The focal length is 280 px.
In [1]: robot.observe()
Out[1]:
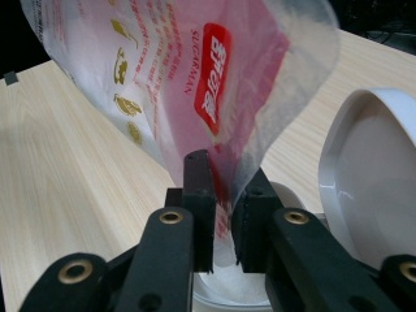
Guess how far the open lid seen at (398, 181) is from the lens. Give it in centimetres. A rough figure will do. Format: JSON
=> {"answer_cm": 11}
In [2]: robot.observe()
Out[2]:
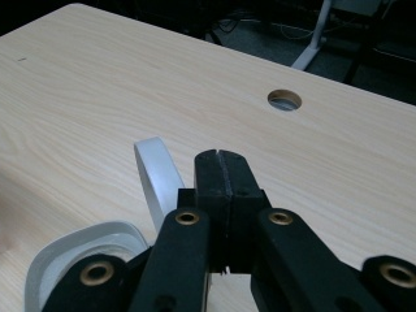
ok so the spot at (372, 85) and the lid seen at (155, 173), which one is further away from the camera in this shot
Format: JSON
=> {"answer": "spot at (372, 85)"}
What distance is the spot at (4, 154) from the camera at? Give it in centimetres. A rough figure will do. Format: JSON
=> {"answer_cm": 35}
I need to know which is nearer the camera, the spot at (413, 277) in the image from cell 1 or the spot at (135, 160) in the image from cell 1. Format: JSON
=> {"answer": "spot at (413, 277) in the image from cell 1"}
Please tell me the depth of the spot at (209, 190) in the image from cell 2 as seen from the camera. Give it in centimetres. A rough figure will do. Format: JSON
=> {"answer_cm": 8}
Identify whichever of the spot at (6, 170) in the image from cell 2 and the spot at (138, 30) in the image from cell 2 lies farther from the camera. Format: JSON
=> {"answer": "spot at (138, 30) in the image from cell 2"}
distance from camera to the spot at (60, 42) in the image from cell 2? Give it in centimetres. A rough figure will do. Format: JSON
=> {"answer_cm": 52}
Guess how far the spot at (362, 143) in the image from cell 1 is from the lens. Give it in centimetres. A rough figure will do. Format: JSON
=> {"answer_cm": 13}
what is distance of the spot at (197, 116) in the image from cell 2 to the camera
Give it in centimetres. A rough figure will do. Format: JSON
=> {"answer_cm": 40}
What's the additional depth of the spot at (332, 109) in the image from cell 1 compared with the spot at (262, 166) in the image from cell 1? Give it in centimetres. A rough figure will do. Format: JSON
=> {"answer_cm": 5}
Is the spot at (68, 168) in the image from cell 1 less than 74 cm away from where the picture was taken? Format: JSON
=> {"answer": true}
